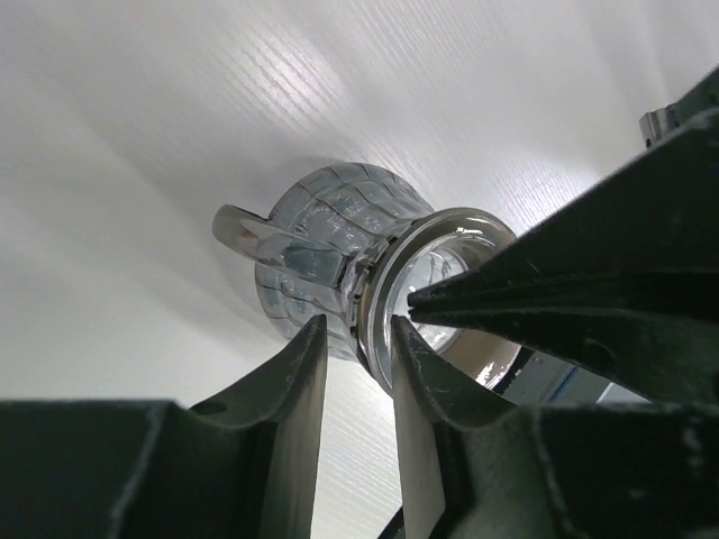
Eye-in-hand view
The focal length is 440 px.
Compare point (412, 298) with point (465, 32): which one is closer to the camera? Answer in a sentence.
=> Depth-wise, of point (412, 298) and point (465, 32), the nearer is point (412, 298).
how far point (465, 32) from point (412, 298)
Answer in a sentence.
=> The 3D distance between point (465, 32) and point (412, 298) comes to 19.1 centimetres.
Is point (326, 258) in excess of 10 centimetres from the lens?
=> Yes
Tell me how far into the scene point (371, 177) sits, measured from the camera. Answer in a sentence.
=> Point (371, 177) has a depth from the camera of 23.5 centimetres.
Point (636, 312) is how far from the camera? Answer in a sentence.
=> Looking through the camera, point (636, 312) is about 8.5 centimetres away.
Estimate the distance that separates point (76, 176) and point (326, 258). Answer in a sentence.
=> The distance from point (76, 176) to point (326, 258) is 11.9 centimetres.
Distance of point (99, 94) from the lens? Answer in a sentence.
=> The z-distance from the camera to point (99, 94) is 18.8 centimetres.
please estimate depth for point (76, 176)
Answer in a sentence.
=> Seen from the camera, point (76, 176) lies at a depth of 19.2 centimetres.
